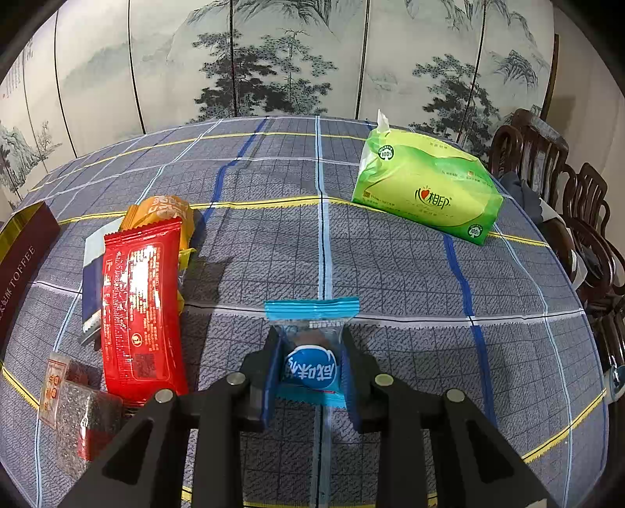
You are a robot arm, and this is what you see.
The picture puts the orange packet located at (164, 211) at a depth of 149 mm.
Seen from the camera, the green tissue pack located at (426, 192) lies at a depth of 170 mm.
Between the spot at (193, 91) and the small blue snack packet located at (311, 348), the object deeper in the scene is the spot at (193, 91).
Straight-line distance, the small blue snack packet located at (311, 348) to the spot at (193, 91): 1052 mm.
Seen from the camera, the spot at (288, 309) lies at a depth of 109 mm.
